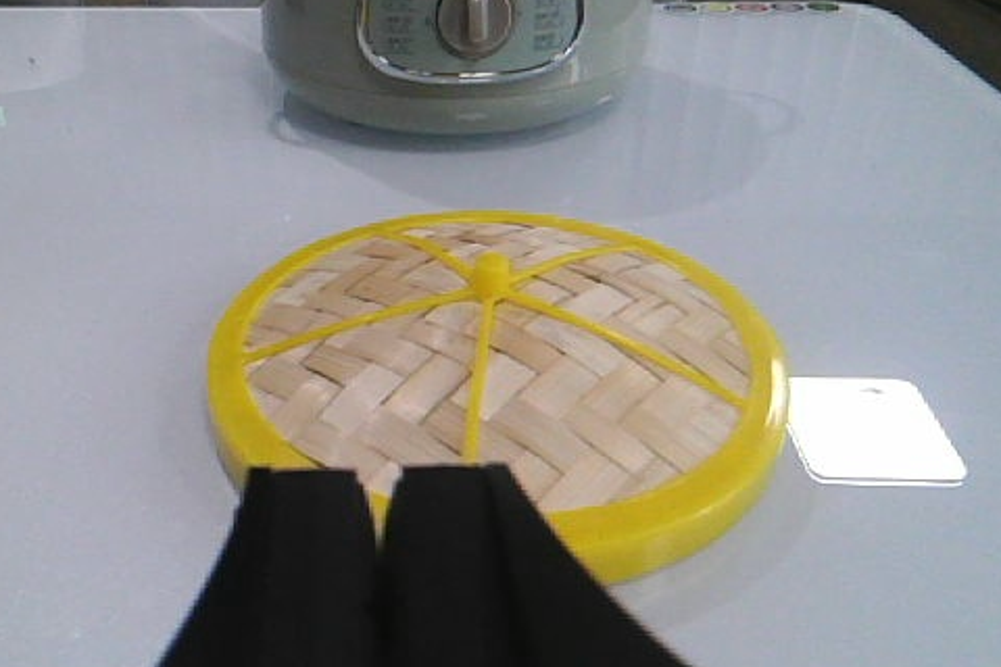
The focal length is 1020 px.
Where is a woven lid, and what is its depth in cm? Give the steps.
Location: (572, 353)
Edges: (236, 300), (776, 450)
Span in the image = sqrt((776 - 236)**2 + (450 - 300)**2) = 560 px
Real span ~ 21.4 cm
Distance = focal length * real span / span in the image = 1020 * 21.4 / 560 = 39.0 cm
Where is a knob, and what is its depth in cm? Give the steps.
Location: (474, 17)
Edges: (436, 18), (511, 18)
Span in the image = 511 - 436 = 75 px
Real span ~ 4.0 cm
Distance = focal length * real span / span in the image = 1020 * 4.0 / 75 = 54.4 cm
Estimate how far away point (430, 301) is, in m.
0.390
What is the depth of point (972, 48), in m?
1.400
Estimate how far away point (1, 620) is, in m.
0.313
